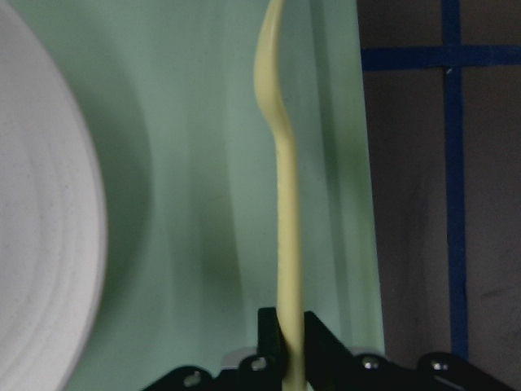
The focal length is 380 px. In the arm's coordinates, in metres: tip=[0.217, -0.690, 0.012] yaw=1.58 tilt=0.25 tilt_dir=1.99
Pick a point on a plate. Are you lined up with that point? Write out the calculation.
Plate: at (53, 230)
Where the gripper would land: (290, 332)
Error right in the picture ≈ -0.089 m
Error up in the picture ≈ 0.048 m
Picture right, in the arm's axes = (cos(yaw), sin(yaw)) = (cos(1.58), sin(1.58)) = (-0.009, 1.000)
Picture up, in the arm's axes = (-sin(yaw), cos(yaw)) = (-1.000, -0.009)
Move = error right · picture right + error up · picture up = -0.089 · (-0.009, 1.000) + 0.048 · (-1.000, -0.009) = (-0.047, -0.089) m
New position = tip + move = (0.217, -0.690) + (-0.047, -0.089) = (0.170, -0.779) m
Length of the move = √((-0.047)² + (-0.089)²) = 0.101 m
Lined up (within 0.02 m)? 0.101 ≥ 0.02, so no
